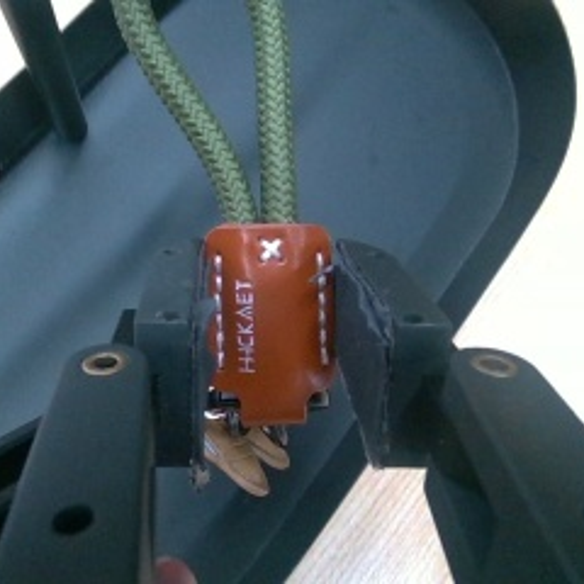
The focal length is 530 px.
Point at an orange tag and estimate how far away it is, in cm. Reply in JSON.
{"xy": [268, 261], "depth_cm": 10.0}
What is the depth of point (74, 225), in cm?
18.4
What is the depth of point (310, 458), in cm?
17.6
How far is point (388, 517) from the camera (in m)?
0.176
